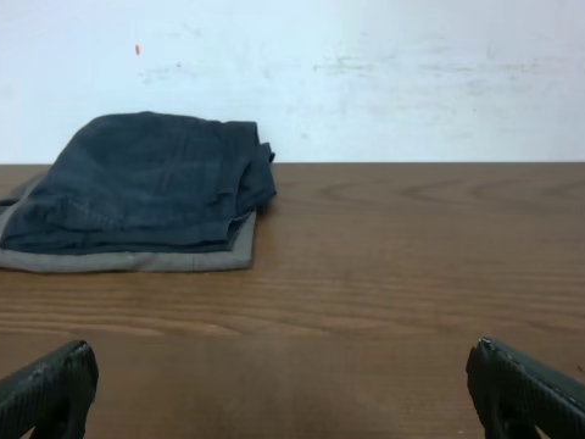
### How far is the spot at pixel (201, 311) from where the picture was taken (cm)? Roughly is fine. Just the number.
34

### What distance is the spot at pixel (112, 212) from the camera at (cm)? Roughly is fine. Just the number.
39

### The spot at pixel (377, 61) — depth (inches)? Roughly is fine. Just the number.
21

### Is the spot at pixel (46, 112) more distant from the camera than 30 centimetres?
yes

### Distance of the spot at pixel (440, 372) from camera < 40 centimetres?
yes

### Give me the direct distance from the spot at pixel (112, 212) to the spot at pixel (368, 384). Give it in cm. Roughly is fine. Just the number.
29

